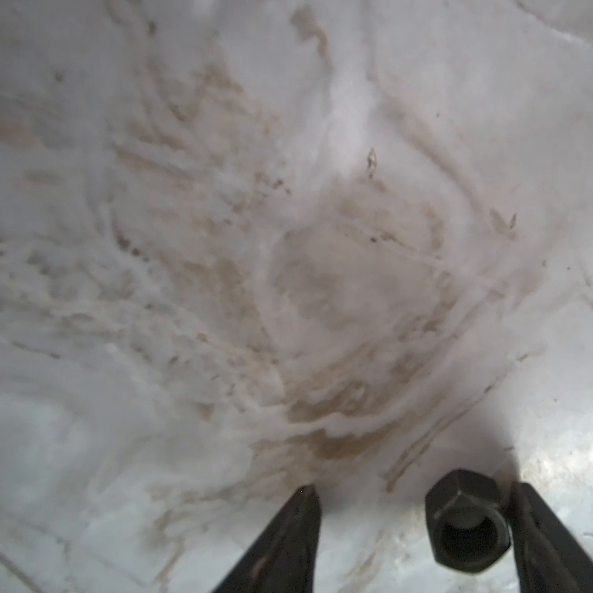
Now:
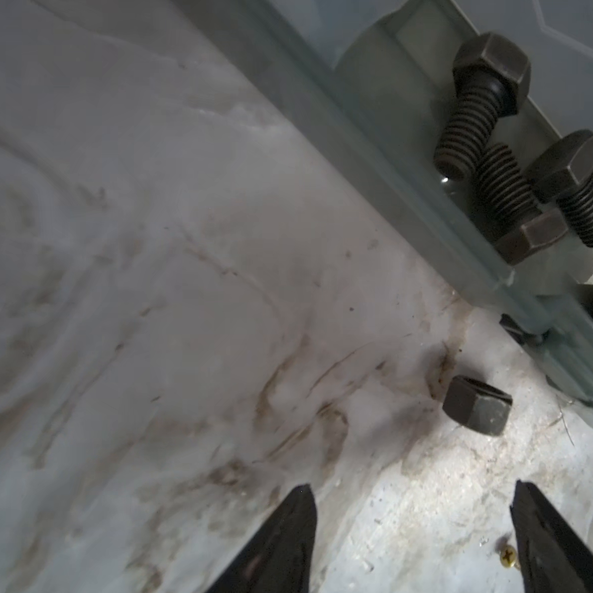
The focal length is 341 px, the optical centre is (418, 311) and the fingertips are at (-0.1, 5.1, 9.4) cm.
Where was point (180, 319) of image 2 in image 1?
[554, 370]
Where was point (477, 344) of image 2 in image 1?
out of view
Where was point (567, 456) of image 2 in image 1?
out of view
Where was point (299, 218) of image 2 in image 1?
out of view
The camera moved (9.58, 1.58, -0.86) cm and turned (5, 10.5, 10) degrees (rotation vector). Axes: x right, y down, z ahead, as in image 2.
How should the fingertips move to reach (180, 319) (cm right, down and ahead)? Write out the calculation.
Same point in image 1: (554, 370)
Lens distortion: small
Without the rotation = (554, 370) rotated by (-5, -10.5, -10) degrees = (498, 378)
Parallax in x = 498 - 180 = 318 px
Pixels from centre = 498 - 418 = 80 px
Depth = (focal length * move right - pixels from centre * move ahead) / parallax = (341 * 9.58 - 80 * (-0.86)) / 318 = (3266.78 - (-68.8)) / 318 = 3335.58 / 318 = 10.5 cm
Right of the camera = (x - centre x) * depth / focal length = (180 - 418) * 10.5 / 341 = -7.3 cm
Down from the camera = (y - centre y) * depth / focal length = (319 - 311) * 10.5 / 341 = 0.2 cm
From the fingertips = (right, down, depth) - fingertips = (-7.3, 0.2, 10.5) - (-0.1, 5.1, 9.4) = (-7.2, -4.9, 1.1) cm
Between the fingers? no
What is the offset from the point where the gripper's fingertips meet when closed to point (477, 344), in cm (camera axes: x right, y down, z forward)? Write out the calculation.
Same point in image 1: out of view, so can't triangulate
Depth: about 12.5 cm
Right of the camera = (x - centre x) * depth / focal length = (477 - 418) * 12.5 / 341 = 2.2 cm
Down from the camera = (y - centre y) * depth / focal length = (344 - 311) * 12.5 / 341 = 1.2 cm
From the fingertips = (right, down, depth) - fingertips = (2.2, 1.2, 12.5) - (-0.1, 5.1, 9.4) = (2.3, -3.9, 3.1) cm
Between the fingers? no
